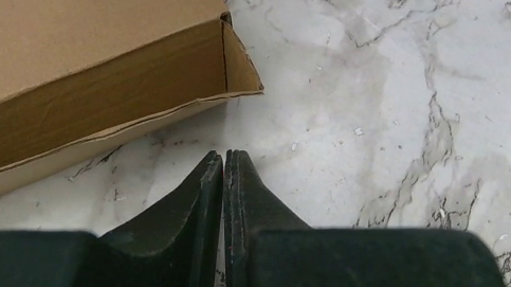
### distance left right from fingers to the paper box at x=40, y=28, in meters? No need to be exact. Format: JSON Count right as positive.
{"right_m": -0.06}

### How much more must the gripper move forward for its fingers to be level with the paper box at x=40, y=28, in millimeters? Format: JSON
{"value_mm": 24}

